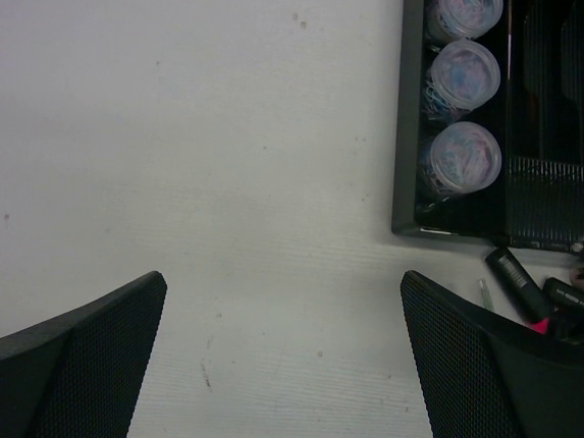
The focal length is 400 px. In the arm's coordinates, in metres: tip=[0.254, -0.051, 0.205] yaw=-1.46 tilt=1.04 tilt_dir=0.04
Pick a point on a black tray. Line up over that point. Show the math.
Black tray: pixel (552, 114)
Where the gripper would land: (258, 306)
Gap right in the image ≈ 0.289 m
Gap up in the image ≈ 0.189 m
Image right, in the arm's axes = (cos(yaw), sin(yaw)) = (cos(-1.46), sin(-1.46)) = (0.111, -0.994)
Image up, in the arm's axes = (-sin(yaw), cos(yaw)) = (0.994, 0.111)
Move = gap right × image right + gap up × image up = 0.289 × (0.111, -0.994) + 0.189 × (0.994, 0.111) = (0.220, -0.266) m
New position = tip + move = (0.254, -0.051) + (0.220, -0.266) = (0.474, -0.317) m
Length of the move = √(0.220² + (-0.266)²) = 0.345 m
Lined up before the move (within 0.02 m)? 0.345 ≥ 0.02, so no
